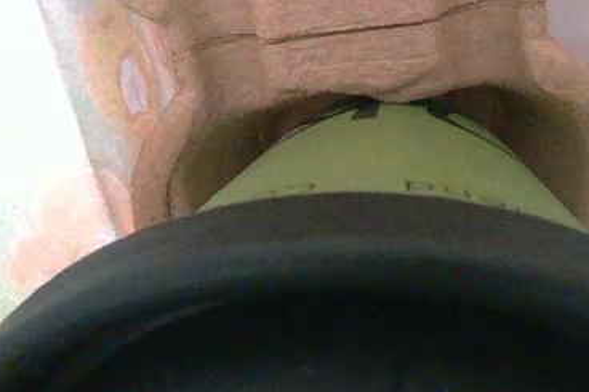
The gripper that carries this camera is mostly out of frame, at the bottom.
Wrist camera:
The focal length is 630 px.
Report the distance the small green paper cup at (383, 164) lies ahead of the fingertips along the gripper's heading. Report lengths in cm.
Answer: 1.3
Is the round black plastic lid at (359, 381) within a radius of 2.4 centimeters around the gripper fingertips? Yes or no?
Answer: No
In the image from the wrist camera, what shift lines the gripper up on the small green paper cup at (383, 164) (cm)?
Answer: 0.3 right and 2.9 up
